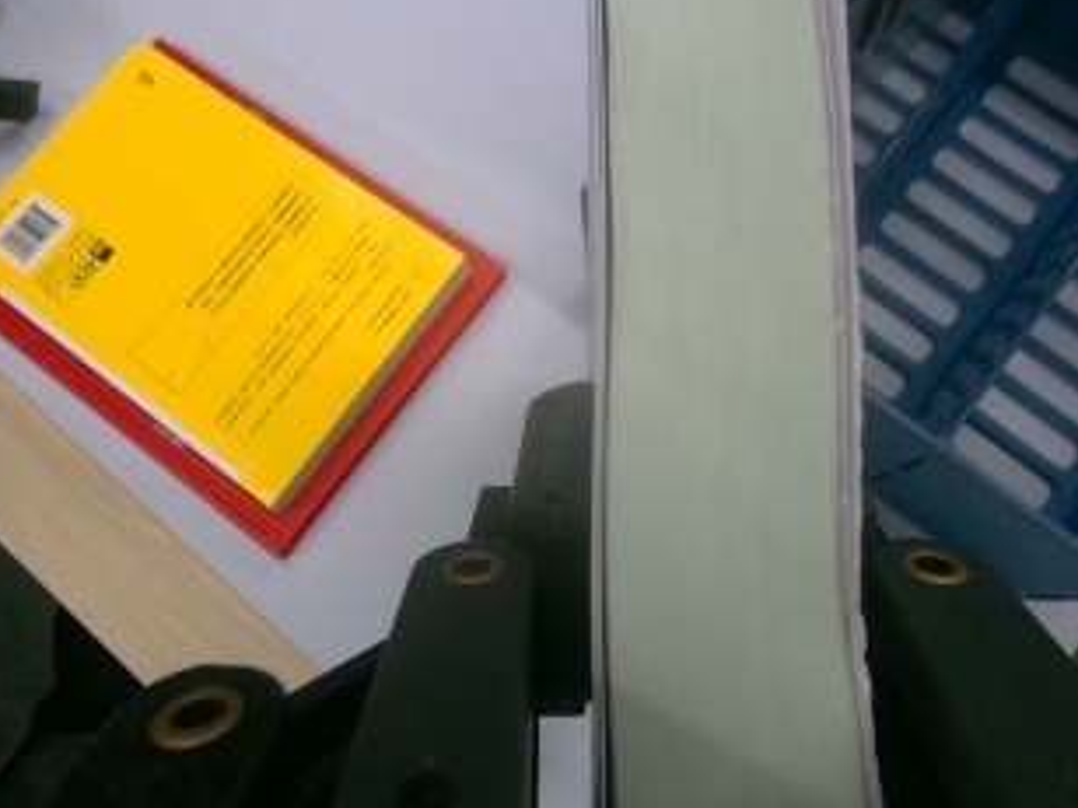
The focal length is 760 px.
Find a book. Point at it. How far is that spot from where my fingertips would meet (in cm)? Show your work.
Where the fingertips would meet: at (647, 436), depth ≈ 11.2 cm
Book: at (236, 295), depth ≈ 36.2 cm
Forward = object depth − fingertip depth = 36.2 − 11.2 = 25.0 cm
Right of the fingertips ≈ -17.6 cm
Down from the fingertips ≈ -5.3 cm
Straight-line distance = √(forward² + right² + down²) = √(25.0² + (-17.6)² + (-5.3)²) = 31.0 cm
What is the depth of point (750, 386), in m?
0.070
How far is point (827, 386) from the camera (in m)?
0.069
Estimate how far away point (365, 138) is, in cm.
41.2
